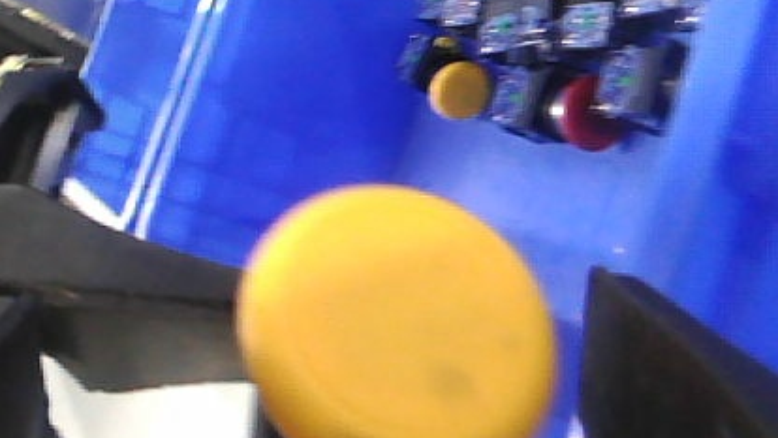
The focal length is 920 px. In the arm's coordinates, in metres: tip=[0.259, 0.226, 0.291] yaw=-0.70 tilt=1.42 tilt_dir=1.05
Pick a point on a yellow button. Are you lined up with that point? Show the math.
Yellow button: at (397, 328)
Where the gripper would land, going straight down: (316, 354)
Gap right in the image ≈ 0.009 m
Gap up in the image ≈ 0.001 m
Image right, in the arm's axes = (cos(yaw), sin(yaw)) = (cos(-0.70), sin(-0.70)) = (0.765, -0.644)
Image up, in the arm's axes = (-sin(yaw), cos(yaw)) = (0.644, 0.765)
Move = gap right * image right + gap up * image up = 0.009 * (0.765, -0.644) + 0.001 * (0.644, 0.765) = (0.008, -0.005) m
Target = tip + move = (0.259, 0.226) + (0.008, -0.005) = (0.267, 0.221) m
Length of the move = sqrt(0.008^2 + (-0.005)^2) = 0.009 m
Lined up (within 0.02 m)? 0.009 < 0.02, so yes
